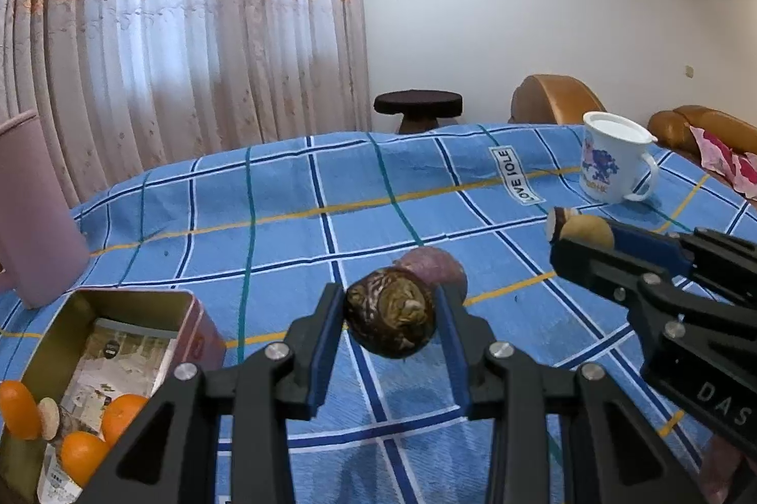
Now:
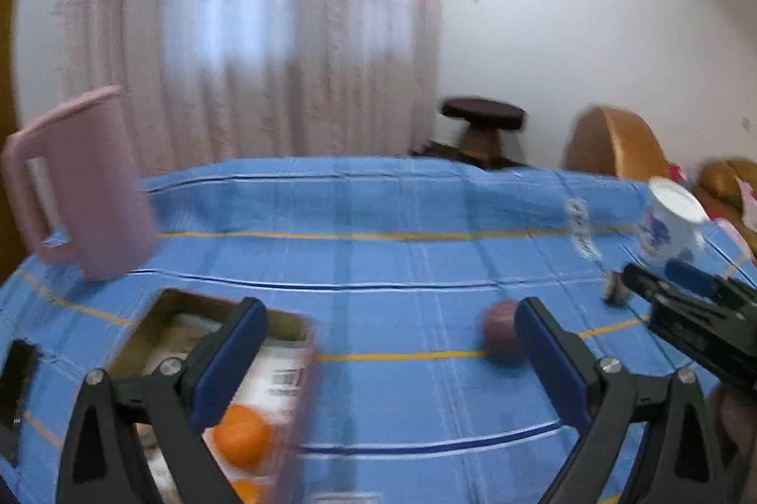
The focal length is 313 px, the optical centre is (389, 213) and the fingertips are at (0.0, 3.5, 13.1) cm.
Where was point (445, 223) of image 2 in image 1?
[358, 192]
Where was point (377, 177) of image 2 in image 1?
[282, 157]
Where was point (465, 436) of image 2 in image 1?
[381, 420]
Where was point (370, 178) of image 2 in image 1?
[274, 160]
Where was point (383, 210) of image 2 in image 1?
[290, 188]
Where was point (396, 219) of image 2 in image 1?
[305, 196]
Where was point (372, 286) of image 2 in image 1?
[281, 264]
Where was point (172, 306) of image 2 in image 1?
[90, 313]
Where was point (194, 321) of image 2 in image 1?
[108, 324]
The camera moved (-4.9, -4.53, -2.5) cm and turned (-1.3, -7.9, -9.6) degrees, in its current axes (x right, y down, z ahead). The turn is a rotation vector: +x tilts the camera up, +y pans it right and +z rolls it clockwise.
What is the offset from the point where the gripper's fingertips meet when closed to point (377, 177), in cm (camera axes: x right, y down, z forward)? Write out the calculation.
In image 1: (282, 157)
Lens distortion: too large to triangulate
Estimated depth ≈ 38.5 cm
Right of the camera = (x - centre x) · depth / focal length = (377 - 389) · 38.5 / 313 = -1.5 cm
Down from the camera = (y - centre y) · depth / focal length = (177 - 213) · 38.5 / 313 = -4.4 cm
Offset = (right, down, depth) - fingertips = (-1.5, -4.4, 38.5) - (0.0, 3.5, 13.1) = (-1.5, -7.9, 25.4) cm
Is that point where the fingertips would close? no
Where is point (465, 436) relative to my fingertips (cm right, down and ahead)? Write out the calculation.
In image 1: (381, 420)
Lens distortion: too large to triangulate
Estimated depth ≈ 16.7 cm
Right of the camera ≈ 5.1 cm
Down from the camera ≈ 15.1 cm
Offset = (right, down, depth) - fingertips = (5.1, 15.1, 16.7) - (0.0, 3.5, 13.1) = (5.1, 11.6, 3.6) cm
Is that point where the fingertips would close? no
